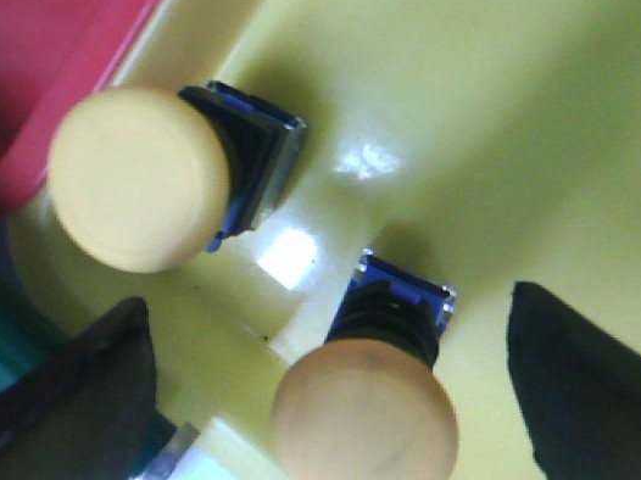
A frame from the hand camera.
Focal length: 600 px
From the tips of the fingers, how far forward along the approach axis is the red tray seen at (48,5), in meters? 0.112 m.
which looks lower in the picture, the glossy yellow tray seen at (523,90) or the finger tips The finger tips.
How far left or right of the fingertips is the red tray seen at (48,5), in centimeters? 9.7 cm to the left.
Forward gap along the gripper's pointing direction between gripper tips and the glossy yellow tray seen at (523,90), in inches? 3.1 in.
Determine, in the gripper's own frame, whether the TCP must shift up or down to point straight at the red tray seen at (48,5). Up.
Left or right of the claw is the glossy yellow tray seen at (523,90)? Right.
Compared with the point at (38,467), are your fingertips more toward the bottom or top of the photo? Top.
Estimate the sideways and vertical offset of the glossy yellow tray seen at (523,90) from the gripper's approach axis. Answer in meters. 0.056 m to the right / 0.031 m up.
